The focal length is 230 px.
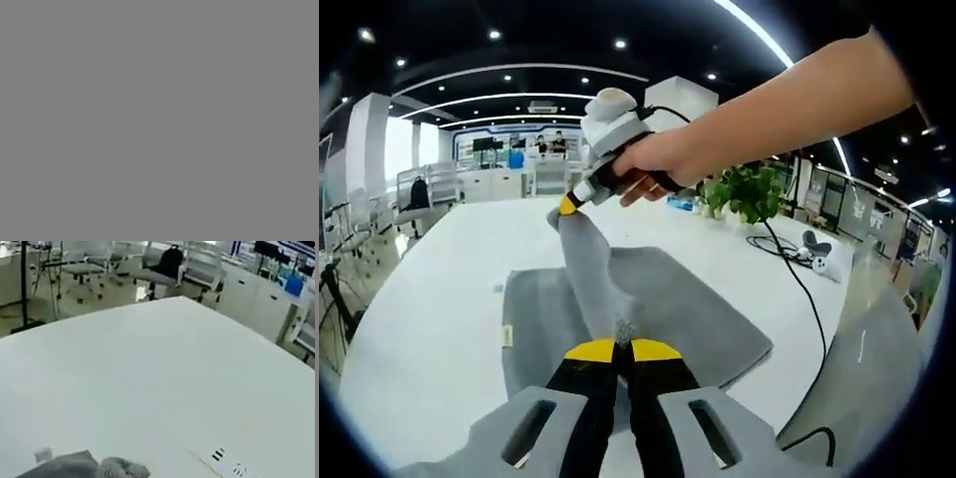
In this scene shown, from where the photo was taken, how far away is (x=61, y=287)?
9.439 ft

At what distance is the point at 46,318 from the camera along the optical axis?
2.13 m

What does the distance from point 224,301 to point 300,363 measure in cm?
198.0

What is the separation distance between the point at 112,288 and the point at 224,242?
431.9 centimetres

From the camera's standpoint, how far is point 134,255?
2.76 m

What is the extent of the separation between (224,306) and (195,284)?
1.361ft

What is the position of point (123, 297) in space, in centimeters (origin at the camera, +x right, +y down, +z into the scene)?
(-44.2, -86.1, 303.3)

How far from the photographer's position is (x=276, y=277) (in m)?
4.82

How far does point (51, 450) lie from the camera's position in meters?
0.25

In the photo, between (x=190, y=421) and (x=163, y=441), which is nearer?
(x=163, y=441)

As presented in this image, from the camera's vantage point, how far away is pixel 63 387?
354mm

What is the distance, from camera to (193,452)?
0.30 metres

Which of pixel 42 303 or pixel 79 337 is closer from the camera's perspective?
pixel 79 337

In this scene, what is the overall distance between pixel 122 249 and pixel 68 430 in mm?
3503

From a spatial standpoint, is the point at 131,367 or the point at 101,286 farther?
the point at 101,286

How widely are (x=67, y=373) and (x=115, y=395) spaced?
0.324ft

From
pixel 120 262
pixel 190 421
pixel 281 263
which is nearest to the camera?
pixel 190 421

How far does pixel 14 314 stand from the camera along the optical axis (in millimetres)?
2258

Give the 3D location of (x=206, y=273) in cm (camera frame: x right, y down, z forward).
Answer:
(59.5, -100.5, 250.6)

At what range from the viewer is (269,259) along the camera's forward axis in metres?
4.80

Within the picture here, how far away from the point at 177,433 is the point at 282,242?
6.82 metres

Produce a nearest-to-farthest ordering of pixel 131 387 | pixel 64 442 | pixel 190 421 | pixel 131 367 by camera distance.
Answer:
pixel 64 442, pixel 190 421, pixel 131 387, pixel 131 367

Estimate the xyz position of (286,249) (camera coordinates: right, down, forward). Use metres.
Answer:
(3.498, -2.908, 4.790)
